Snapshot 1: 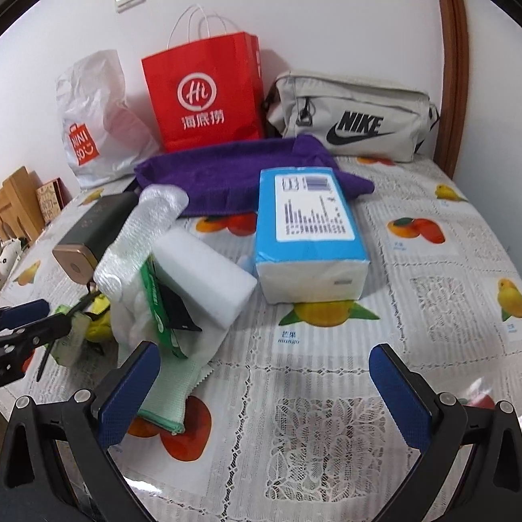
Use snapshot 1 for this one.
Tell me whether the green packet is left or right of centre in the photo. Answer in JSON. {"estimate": "left"}
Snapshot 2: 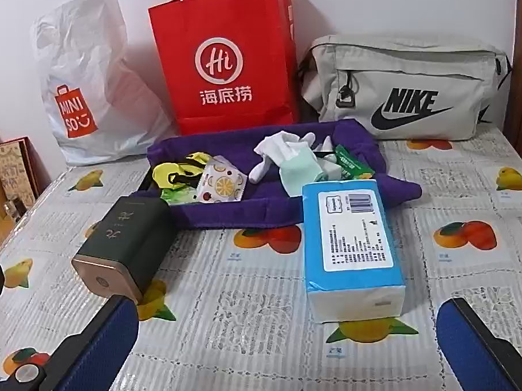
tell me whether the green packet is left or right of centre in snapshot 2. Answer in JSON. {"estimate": "right"}
